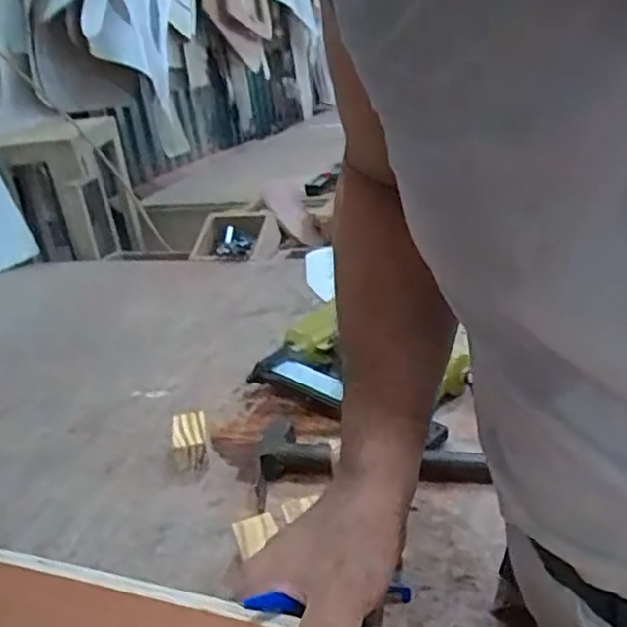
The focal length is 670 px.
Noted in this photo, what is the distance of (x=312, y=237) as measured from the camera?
1.784 meters

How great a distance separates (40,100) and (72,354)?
83.0 cm

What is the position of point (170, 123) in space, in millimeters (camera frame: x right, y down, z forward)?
(-499, -661, 2328)

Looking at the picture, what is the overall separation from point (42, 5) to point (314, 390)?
145.4 centimetres

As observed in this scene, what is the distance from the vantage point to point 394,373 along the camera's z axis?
40.6 cm

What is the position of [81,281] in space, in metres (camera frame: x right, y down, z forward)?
(-0.566, -0.078, 1.630)

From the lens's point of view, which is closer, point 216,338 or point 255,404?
point 255,404

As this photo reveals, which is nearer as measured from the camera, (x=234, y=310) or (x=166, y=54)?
(x=234, y=310)

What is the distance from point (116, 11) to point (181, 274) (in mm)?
901

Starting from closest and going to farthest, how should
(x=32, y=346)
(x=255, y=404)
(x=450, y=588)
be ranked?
(x=450, y=588), (x=255, y=404), (x=32, y=346)

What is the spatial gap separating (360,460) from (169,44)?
2488 millimetres

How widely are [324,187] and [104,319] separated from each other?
35.19 inches

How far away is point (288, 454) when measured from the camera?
736 mm

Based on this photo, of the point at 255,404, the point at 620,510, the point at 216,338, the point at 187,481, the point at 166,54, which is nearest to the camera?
the point at 620,510

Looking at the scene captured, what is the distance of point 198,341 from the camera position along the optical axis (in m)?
1.104

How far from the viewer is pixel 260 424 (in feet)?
2.816

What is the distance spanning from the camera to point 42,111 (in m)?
1.844

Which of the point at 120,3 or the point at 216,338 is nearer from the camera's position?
the point at 216,338

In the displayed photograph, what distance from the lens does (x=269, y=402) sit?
89.0 cm

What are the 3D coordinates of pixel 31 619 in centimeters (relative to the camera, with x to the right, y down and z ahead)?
(-16.8, 18.2, 39.7)

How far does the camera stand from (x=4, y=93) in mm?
1739

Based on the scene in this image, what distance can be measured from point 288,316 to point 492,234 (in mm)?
947

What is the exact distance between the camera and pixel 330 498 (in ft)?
1.229
